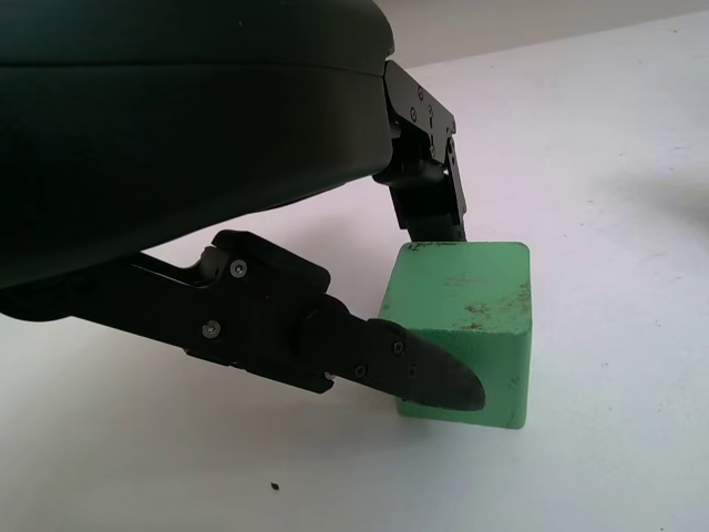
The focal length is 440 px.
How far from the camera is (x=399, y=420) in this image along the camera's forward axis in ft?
0.55

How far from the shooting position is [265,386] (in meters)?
0.20

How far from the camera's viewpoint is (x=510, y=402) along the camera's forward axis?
146mm

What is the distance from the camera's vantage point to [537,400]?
16.3 centimetres

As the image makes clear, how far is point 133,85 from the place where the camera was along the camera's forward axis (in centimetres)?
5.0

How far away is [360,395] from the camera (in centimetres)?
18.1

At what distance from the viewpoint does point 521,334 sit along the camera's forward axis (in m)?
0.12

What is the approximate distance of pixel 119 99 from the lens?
50 millimetres
